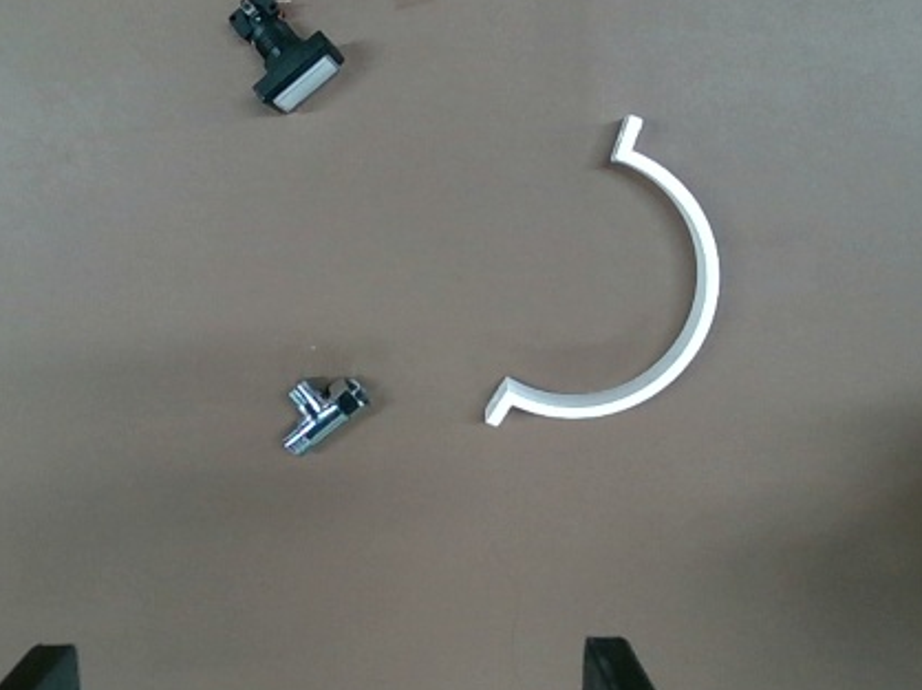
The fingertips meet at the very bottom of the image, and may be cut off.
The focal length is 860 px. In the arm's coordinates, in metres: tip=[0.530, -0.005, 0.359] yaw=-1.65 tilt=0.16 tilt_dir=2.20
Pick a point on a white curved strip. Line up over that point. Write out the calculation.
White curved strip: pixel (512, 395)
Going straight down, the gripper lands at: (445, 327)
Error right in the image ~ 0.041 m
Error up in the image ~ -0.037 m
Image right, in the arm's axes = (cos(yaw), sin(yaw)) = (cos(-1.65), sin(-1.65)) = (-0.079, -0.997)
Image up, in the arm's axes = (-sin(yaw), cos(yaw)) = (0.997, -0.079)
Move = error right * image right + error up * image up = 0.041 * (-0.079, -0.997) + (-0.037) * (0.997, -0.079) = (-0.040, -0.038) m
Goal = tip + move = (0.530, -0.005) + (-0.040, -0.038) = (0.490, -0.043) m
Distance to move = sqrt((-0.040)**2 + (-0.038)**2) = 0.055 m
Lined up already (within 0.02 m)? 0.055 >= 0.02, so no
